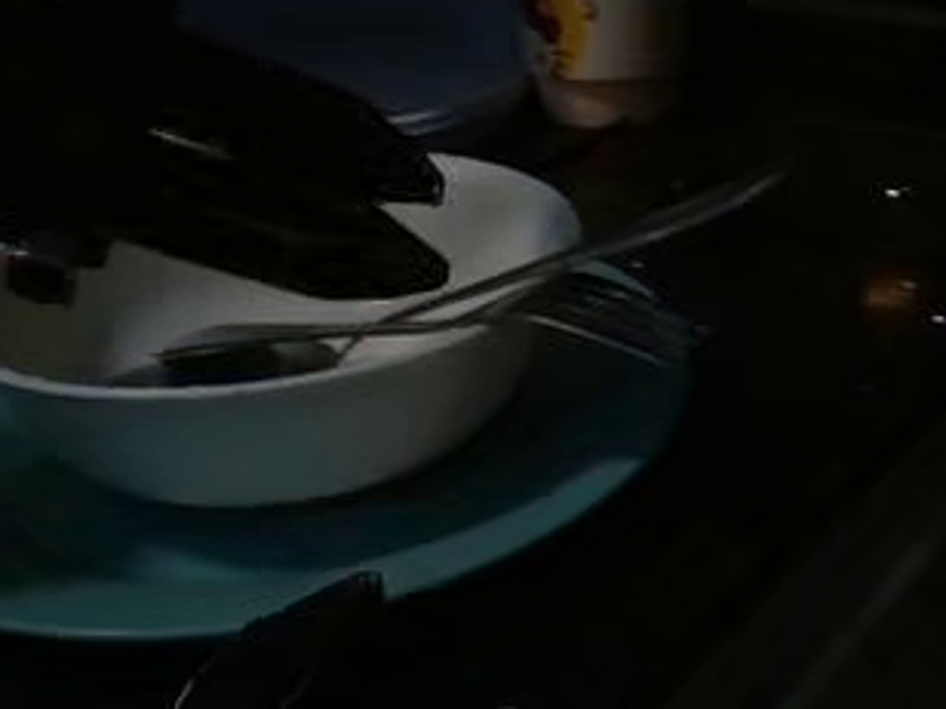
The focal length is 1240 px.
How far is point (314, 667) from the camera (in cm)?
8.4
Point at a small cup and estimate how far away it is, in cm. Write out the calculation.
Position in the image: (600, 16)
Edge pixels: (526, 27), (689, 27)
Apparent span = 689 - 526 = 163 px
Physical span ~ 7.5 cm
Distance from the camera = focal length * physical span / apparent span = 1240 * 7.5 / 163 = 57.1 cm
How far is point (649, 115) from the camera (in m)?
0.585
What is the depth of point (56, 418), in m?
0.263
